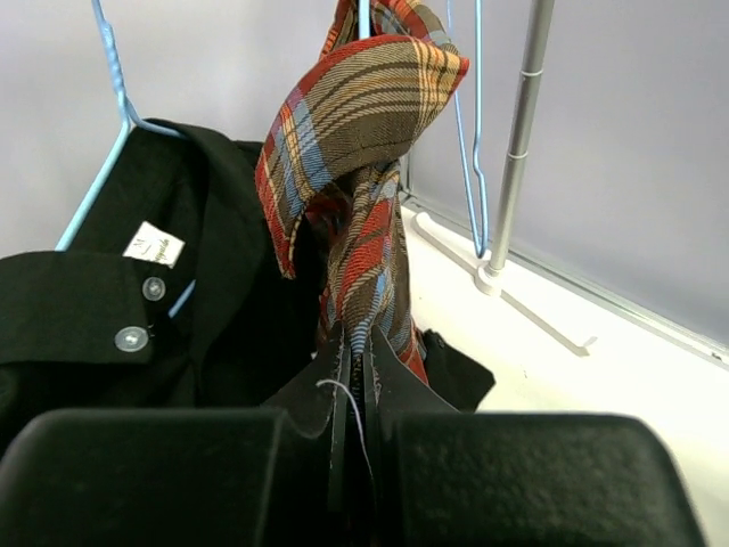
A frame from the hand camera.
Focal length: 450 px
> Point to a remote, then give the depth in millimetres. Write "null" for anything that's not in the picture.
null
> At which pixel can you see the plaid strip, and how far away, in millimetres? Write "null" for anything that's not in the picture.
367,251, 134 mm
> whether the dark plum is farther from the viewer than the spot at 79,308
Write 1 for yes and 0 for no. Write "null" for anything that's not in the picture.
null
